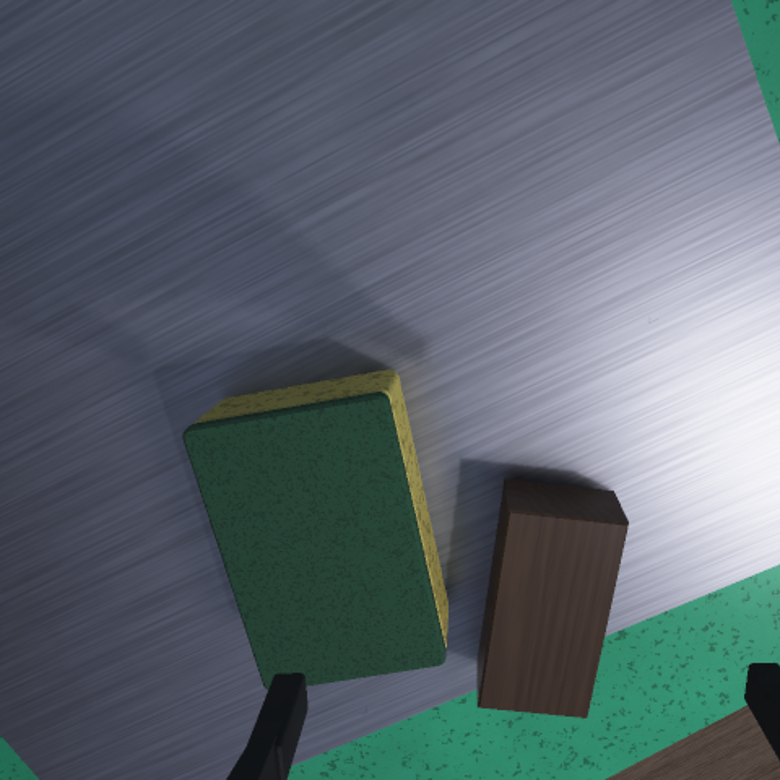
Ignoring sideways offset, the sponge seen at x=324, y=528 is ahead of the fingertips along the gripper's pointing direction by 8.8 cm.
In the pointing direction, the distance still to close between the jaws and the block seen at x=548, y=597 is 9.4 cm.
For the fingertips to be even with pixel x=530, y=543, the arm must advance 9.4 cm.
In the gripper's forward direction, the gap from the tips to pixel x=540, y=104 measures 12.1 cm.
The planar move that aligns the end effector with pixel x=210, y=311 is 10.1 cm to the left and 5.5 cm up.
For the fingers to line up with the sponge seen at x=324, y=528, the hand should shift 5.9 cm to the left.
